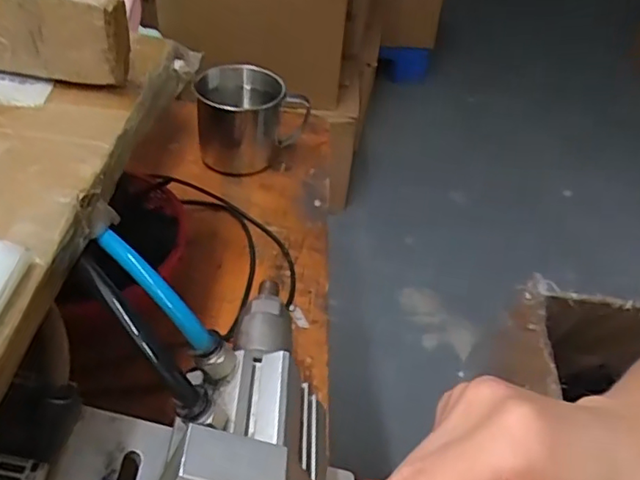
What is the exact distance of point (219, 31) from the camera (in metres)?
1.35

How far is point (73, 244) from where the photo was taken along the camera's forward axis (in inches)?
8.67

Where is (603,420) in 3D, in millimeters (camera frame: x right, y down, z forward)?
(104, 66, 213)

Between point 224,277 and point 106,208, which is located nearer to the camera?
point 106,208

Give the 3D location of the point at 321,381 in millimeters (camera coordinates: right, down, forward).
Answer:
(1, 85, 351)

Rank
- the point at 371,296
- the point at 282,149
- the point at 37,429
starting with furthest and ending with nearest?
the point at 371,296, the point at 282,149, the point at 37,429

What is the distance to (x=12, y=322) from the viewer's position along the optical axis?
18.2cm

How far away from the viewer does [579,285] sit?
2.10 m

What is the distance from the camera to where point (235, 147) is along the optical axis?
501 mm

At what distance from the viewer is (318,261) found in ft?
1.41

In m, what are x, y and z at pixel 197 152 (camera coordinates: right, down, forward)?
(-0.107, -0.077, 0.511)

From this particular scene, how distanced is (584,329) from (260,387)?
0.73m

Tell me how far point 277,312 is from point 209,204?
0.19 meters

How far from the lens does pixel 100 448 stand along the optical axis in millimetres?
252

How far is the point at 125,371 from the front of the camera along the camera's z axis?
0.32 metres

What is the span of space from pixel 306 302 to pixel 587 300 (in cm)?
56.5

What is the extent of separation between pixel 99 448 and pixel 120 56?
18.2 cm

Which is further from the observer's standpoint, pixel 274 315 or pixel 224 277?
pixel 224 277

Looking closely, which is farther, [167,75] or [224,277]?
[224,277]

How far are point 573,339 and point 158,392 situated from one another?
725mm

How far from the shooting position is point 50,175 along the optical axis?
236 millimetres

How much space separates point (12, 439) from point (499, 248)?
177.7 centimetres

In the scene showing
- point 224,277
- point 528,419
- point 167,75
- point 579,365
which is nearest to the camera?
point 528,419
